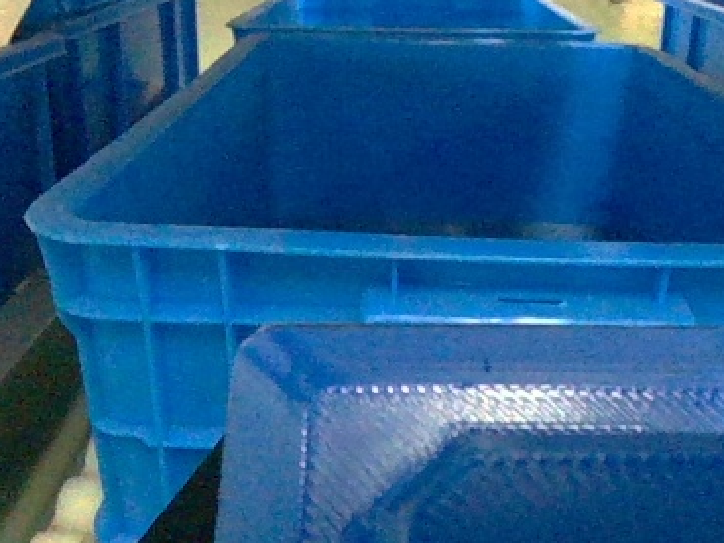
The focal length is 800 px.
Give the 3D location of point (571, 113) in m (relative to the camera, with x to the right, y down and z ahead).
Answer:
(0.169, -0.127, 0.621)

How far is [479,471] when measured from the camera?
0.212 ft

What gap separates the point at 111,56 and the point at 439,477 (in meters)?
0.757

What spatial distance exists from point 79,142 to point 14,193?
0.130m

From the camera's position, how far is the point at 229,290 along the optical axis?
243 millimetres

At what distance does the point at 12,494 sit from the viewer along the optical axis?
401 mm

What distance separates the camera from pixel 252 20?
73.3cm

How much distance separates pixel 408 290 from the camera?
0.793ft

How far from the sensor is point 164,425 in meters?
0.270

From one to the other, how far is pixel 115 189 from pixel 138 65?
581mm

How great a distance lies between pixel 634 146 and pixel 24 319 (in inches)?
17.17

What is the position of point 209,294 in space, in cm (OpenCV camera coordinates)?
(-4.6, 0.7, 24.7)

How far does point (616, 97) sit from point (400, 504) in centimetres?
59.9

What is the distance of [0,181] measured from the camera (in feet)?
1.771

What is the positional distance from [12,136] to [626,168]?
1.468ft

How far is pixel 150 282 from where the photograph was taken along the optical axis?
24.6 cm

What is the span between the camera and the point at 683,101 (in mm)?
494

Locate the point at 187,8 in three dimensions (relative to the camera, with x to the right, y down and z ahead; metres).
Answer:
(-0.216, -0.329, 0.992)
